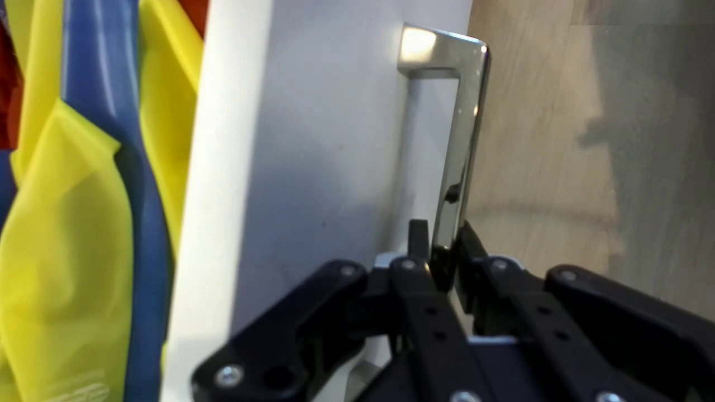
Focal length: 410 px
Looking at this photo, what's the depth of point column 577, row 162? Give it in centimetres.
About 83.2 centimeters
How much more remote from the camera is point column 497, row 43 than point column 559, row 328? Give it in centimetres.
About 81.1 centimeters
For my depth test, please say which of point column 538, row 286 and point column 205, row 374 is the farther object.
Point column 538, row 286
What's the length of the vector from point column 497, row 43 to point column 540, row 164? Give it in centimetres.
About 28.4 centimeters
